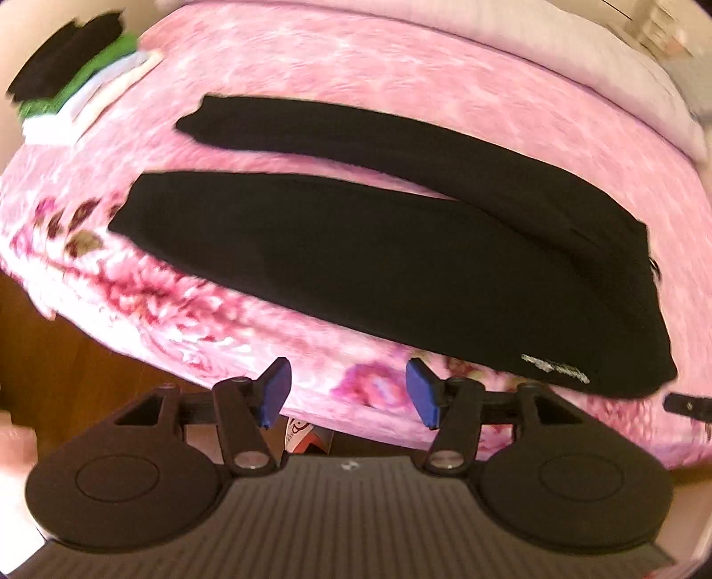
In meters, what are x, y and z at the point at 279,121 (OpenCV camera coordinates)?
(-0.119, -0.270, 0.471)

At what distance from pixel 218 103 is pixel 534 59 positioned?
824 millimetres

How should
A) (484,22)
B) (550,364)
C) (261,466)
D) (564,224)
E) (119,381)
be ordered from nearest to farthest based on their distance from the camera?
(261,466) < (550,364) < (564,224) < (484,22) < (119,381)

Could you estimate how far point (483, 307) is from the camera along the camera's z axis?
0.36m

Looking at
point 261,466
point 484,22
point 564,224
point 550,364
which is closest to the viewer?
point 261,466

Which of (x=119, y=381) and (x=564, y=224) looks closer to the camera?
(x=564, y=224)

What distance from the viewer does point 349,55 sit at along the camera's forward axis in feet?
1.90

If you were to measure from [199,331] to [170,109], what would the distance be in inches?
17.37

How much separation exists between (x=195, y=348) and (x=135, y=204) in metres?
0.23

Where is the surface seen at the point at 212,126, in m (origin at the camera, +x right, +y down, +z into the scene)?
(-0.235, -0.274, 0.467)

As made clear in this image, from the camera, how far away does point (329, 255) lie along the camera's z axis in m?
0.38

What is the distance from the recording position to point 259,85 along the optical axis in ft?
1.73

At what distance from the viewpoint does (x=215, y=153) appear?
45.4 centimetres

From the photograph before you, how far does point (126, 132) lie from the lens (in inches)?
17.78

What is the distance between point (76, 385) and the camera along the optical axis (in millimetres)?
874

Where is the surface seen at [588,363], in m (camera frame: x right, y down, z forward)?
(0.302, 0.092, 0.345)

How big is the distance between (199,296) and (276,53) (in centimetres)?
55.9

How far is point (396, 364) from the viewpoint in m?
0.35

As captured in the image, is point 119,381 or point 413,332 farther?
point 119,381

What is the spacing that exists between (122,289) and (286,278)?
0.735ft

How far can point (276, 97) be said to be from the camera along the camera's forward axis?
504 mm

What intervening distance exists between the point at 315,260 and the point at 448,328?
0.551 ft

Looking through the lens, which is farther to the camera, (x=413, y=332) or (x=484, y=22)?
(x=484, y=22)
